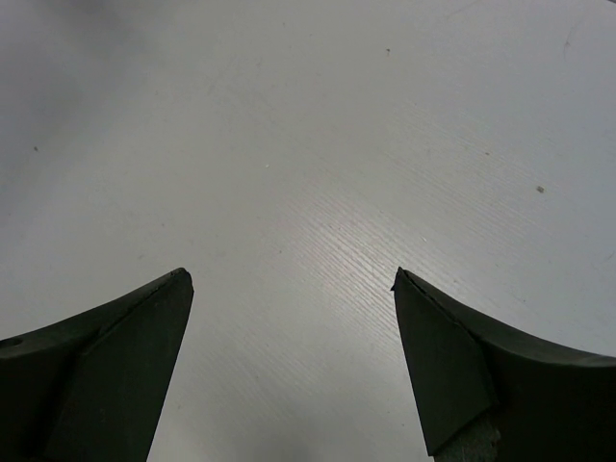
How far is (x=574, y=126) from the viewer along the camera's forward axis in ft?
1.124

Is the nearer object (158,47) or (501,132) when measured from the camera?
(501,132)

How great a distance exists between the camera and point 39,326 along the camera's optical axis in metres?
0.361

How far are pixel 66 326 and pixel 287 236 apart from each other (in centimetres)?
26.7

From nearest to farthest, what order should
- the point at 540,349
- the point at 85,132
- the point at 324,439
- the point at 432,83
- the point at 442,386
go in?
1. the point at 540,349
2. the point at 442,386
3. the point at 324,439
4. the point at 432,83
5. the point at 85,132

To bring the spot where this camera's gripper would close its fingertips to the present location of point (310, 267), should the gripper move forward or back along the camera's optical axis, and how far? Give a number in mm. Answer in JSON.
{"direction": "forward", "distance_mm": 191}

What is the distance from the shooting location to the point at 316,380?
0.312 meters

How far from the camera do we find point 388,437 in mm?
292

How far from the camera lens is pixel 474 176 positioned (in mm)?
343

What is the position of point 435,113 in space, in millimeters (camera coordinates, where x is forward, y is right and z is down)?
(367, 124, -121)

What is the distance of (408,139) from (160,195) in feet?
0.835

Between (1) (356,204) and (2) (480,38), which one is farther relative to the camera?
(2) (480,38)

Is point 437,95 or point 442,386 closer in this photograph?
point 442,386

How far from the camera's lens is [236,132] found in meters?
0.393

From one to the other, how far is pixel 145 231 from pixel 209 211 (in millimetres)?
68

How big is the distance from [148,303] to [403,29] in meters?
0.406

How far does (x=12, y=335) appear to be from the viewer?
362 mm

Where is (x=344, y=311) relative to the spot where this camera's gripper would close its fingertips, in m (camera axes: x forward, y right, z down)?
(0.175, 0.037, 0.048)

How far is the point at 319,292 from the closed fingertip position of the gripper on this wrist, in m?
0.187

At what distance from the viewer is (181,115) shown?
16.14 inches

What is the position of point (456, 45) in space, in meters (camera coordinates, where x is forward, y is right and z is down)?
(0.385, 0.153, -0.197)

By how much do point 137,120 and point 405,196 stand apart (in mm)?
303

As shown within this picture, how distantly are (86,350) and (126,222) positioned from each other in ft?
1.092

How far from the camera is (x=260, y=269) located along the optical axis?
0.347 meters

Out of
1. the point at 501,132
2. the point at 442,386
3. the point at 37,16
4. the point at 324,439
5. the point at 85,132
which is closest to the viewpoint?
the point at 442,386

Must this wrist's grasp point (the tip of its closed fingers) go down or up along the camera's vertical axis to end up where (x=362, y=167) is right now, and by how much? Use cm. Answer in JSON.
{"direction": "up", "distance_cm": 8.2}

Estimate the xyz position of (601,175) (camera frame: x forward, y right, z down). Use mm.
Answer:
(326, 257, -54)
